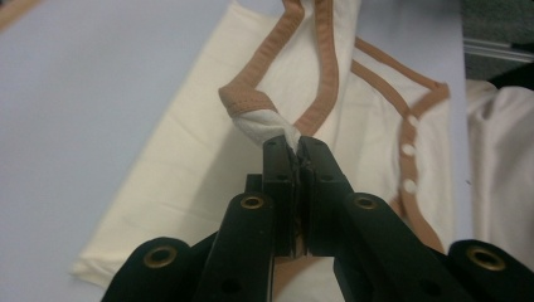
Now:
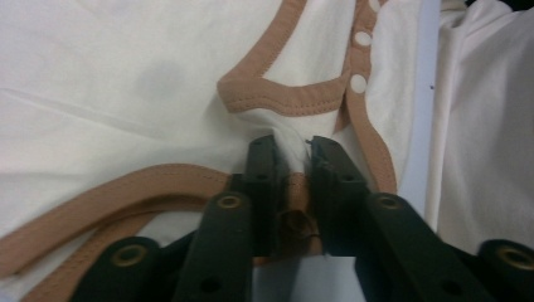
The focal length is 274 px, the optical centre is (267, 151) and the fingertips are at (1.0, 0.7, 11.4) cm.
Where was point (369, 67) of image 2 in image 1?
[416, 172]
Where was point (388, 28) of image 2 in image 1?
[426, 137]
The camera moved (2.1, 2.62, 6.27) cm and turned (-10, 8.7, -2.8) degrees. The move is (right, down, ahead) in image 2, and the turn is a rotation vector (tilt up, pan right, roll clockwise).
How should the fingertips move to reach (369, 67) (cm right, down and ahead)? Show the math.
Same point in image 1: (416, 172)
Lens distortion: small
Corrected for the turn = (416, 172) rotated by (10, -8.7, 2.8) degrees = (366, 130)
Disparity in y = 130 - 67 = 63 px
Pixels from centre = 130 - 151 = -21 px
Depth = (focal length · move down - pixels from centre · move ahead) / disparity = (274 · 2.62 - (-21) · 6.27) / 63 = (717.88 - (-131.67)) / 63 = 849.55 / 63 = 13.5 cm
Right of the camera = (x - centre x) · depth / focal length = (369 - 267) · 13.5 / 274 = 5.0 cm
Down from the camera = (y - centre y) · depth / focal length = (67 - 151) · 13.5 / 274 = -4.1 cm
From the fingertips = (right, down, depth) - fingertips = (5.0, -4.1, 13.5) - (1.0, 0.7, 11.4) = (4.0, -4.8, 2.1) cm
Between the fingers? no
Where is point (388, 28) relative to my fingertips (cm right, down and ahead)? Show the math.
Same point in image 1: (426, 137)
Lens distortion: small
Corrected for the turn = (426, 137) rotated by (10, -8.7, 2.8) degrees = (379, 97)
Disparity in y = 97 - 28 = 69 px
Pixels from centre = 97 - 151 = -54 px
Depth = (focal length · move down - pixels from centre · move ahead) / disparity = (274 · 2.62 - (-54) · 6.27) / 69 = (717.88 - (-338.58)) / 69 = 1056.46 / 69 = 15.3 cm
Right of the camera = (x - centre x) · depth / focal length = (388 - 267) · 15.3 / 274 = 6.8 cm
Down from the camera = (y - centre y) · depth / focal length = (28 - 151) · 15.3 / 274 = -6.9 cm
From the fingertips = (right, down, depth) - fingertips = (6.8, -6.9, 15.3) - (1.0, 0.7, 11.4) = (5.8, -7.6, 3.9) cm
Between the fingers? no
